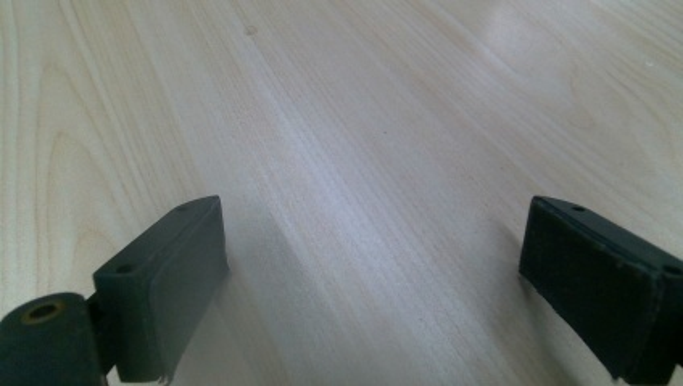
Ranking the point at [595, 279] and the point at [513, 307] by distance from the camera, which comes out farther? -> the point at [513, 307]
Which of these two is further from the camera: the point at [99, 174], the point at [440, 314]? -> the point at [99, 174]
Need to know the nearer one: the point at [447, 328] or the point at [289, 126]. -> the point at [447, 328]
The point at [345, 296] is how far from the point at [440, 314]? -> about 2.6 cm
